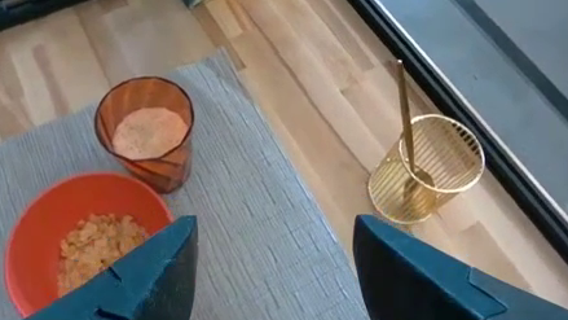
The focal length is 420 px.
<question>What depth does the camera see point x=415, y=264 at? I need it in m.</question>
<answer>The depth is 0.079 m.</answer>
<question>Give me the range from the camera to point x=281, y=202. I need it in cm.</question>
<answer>The camera is 47.3 cm from point x=281, y=202.</answer>
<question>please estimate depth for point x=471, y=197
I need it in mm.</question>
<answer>The camera is 502 mm from point x=471, y=197.</answer>
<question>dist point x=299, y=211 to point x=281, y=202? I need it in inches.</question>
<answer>~0.9 in</answer>
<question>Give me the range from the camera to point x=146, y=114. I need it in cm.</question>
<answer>I'd say 41.5 cm.</answer>
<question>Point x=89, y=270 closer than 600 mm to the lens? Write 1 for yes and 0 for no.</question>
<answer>1</answer>
